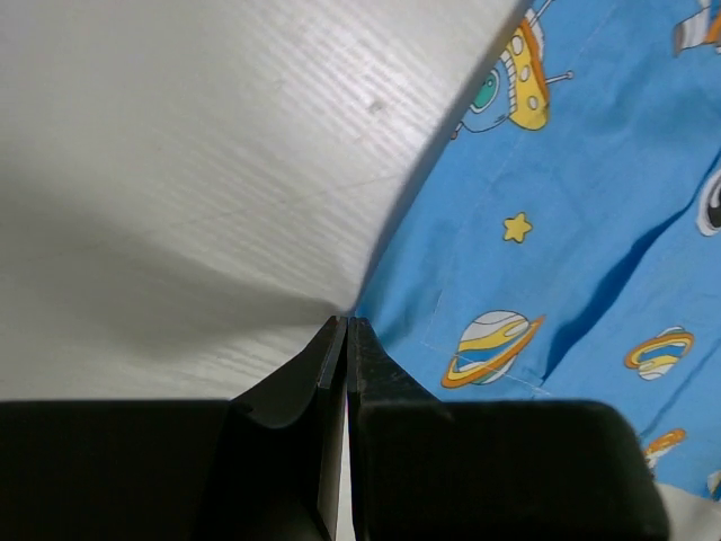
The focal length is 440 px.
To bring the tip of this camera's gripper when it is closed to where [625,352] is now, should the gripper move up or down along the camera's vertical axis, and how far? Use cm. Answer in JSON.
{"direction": "down", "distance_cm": 2.4}

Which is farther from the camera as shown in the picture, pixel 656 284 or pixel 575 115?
pixel 656 284

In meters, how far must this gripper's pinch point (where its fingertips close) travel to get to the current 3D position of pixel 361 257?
0.02

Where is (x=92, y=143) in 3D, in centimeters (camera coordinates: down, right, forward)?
(-3.1, -6.4, 10.3)

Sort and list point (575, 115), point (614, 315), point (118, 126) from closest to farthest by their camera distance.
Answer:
1. point (118, 126)
2. point (575, 115)
3. point (614, 315)

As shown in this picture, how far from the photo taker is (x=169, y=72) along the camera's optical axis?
0.10 metres

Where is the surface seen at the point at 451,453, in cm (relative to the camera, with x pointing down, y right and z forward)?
(1.3, 0.6, 3.2)

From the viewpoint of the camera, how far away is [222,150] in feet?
0.38

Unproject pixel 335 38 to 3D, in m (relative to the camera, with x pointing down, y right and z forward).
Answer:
(-0.063, -0.008, 0.117)

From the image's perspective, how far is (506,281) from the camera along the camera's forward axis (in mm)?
178

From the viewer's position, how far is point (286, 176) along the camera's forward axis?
4.96 inches

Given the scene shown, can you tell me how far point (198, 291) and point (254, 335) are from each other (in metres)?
0.02

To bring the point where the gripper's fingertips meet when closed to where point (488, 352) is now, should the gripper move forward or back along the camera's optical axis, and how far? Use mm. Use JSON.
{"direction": "forward", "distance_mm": 42}

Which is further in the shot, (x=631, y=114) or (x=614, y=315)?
(x=614, y=315)

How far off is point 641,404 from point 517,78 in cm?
21.7

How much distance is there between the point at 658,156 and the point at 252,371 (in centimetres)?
18.0

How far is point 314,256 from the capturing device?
0.14m

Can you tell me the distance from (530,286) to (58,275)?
16.5 cm

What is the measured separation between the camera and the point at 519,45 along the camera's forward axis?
140 millimetres

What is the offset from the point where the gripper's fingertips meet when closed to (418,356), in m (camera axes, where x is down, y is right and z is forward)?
(0.016, 0.028, 0.027)

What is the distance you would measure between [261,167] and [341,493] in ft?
0.29

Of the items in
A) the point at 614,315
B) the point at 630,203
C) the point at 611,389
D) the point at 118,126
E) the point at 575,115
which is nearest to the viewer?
the point at 118,126

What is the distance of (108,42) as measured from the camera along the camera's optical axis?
9.7cm

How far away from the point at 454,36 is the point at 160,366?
0.13 metres

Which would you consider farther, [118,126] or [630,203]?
[630,203]

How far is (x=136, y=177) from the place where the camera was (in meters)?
0.11

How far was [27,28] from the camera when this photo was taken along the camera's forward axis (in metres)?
0.09
